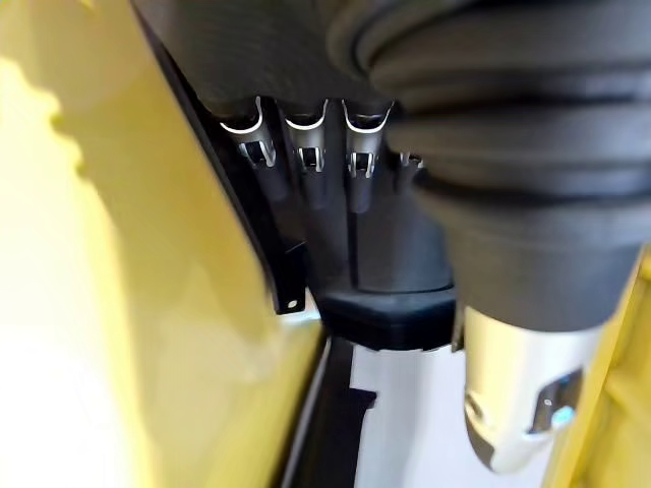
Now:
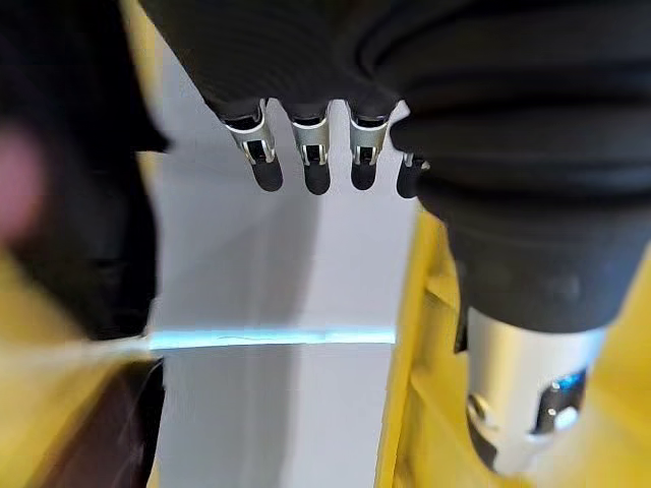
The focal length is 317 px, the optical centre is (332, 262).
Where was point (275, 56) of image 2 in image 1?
on the gripper
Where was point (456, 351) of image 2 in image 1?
on the gripper
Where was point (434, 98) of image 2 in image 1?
on the gripper
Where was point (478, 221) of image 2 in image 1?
on the gripper
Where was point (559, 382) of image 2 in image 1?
on the gripper
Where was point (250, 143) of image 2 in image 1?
on the gripper
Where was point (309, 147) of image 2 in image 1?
on the gripper
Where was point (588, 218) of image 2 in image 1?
on the gripper
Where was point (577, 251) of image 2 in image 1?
on the gripper
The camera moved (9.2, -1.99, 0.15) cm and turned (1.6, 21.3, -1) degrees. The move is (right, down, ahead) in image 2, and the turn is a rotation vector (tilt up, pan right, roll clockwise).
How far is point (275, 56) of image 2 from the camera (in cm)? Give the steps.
In image 1: it moves with the camera, so can't triangulate
Depth by eye: about 8.3 cm
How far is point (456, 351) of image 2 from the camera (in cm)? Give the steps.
In image 1: it moves with the camera, so can't triangulate
Depth by eye: about 10.1 cm
